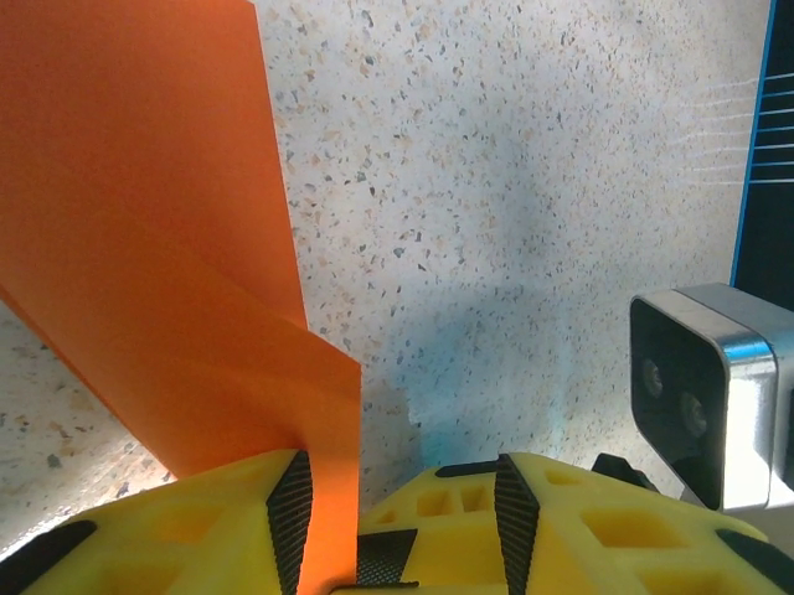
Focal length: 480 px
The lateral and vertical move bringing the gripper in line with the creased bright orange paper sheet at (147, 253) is 0.048 meters to the left and 0.040 meters up.
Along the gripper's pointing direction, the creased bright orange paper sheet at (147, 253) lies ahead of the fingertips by 0.014 meters.
